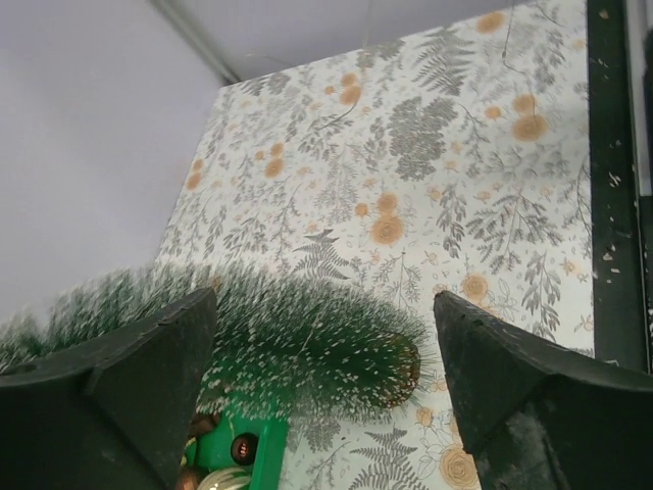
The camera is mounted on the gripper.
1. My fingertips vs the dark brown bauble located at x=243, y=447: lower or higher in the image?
Higher.
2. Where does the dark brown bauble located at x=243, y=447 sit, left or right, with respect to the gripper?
Left.
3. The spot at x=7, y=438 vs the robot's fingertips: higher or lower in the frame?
Lower.
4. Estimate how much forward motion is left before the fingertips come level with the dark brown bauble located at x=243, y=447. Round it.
Approx. 0.04 metres.
